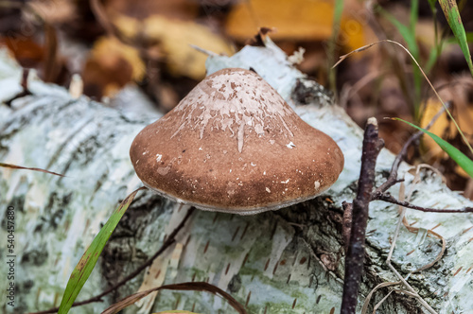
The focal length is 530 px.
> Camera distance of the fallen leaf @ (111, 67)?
Estimated at 29.0 centimetres.
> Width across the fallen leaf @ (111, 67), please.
That'd be about 3.6 centimetres.
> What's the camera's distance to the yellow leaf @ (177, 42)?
Maybe 29.1 centimetres.
